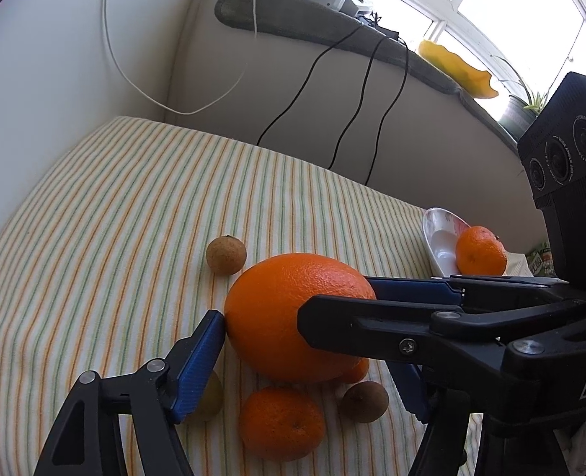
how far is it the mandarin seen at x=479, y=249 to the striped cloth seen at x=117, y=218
33.0 cm

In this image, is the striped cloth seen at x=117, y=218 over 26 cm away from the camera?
no

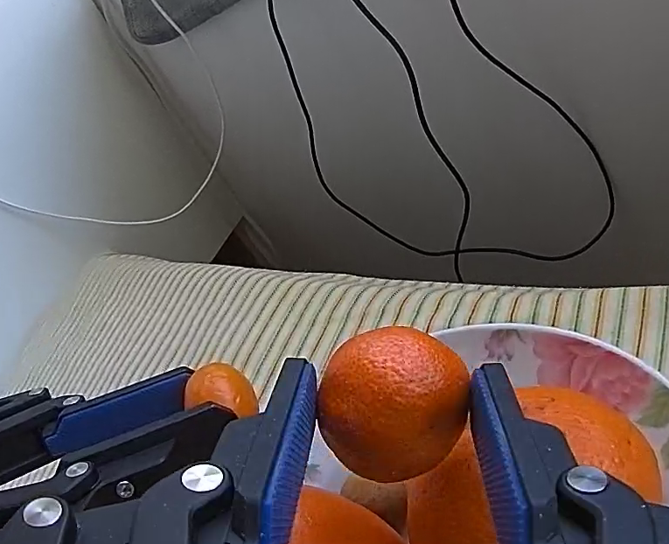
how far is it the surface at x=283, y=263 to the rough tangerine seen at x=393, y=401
54.4 cm

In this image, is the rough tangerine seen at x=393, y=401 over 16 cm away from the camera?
no

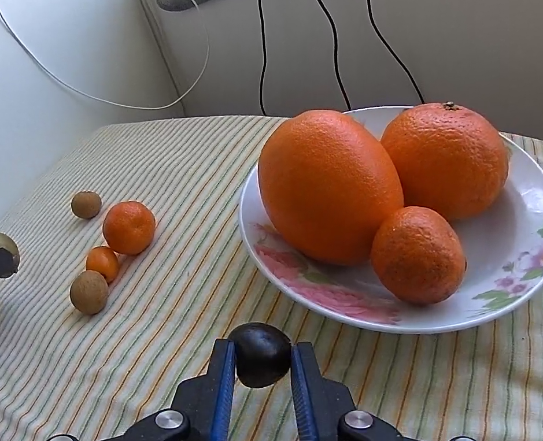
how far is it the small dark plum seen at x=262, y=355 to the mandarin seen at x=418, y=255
6.5 cm

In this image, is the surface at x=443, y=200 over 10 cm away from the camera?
yes

